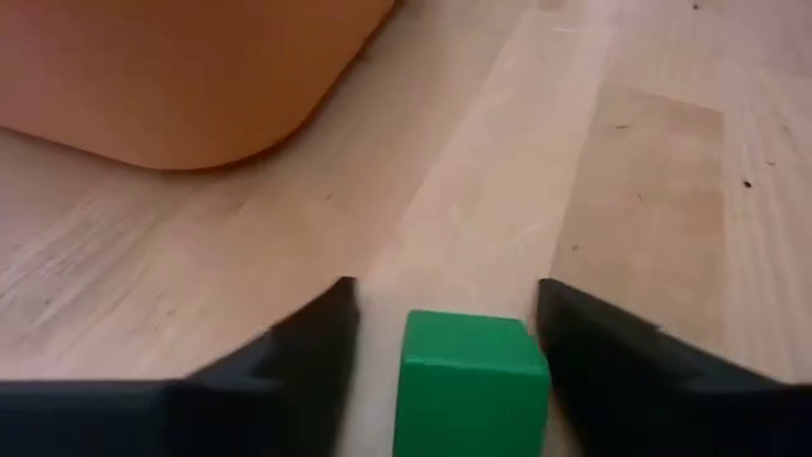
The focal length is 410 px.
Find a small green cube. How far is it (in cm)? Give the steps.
Location: (472, 381)
Edges: (399, 382), (548, 394)
Apparent span = √((548 - 399)² + (394 - 382)²) = 149 px
Actual span ≈ 2.4 cm
Distance = focal length · actual span / apparent span = 410 · 2.4 / 149 = 6.6 cm
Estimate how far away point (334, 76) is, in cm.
11.8
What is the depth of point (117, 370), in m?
0.077
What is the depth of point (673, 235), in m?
0.106
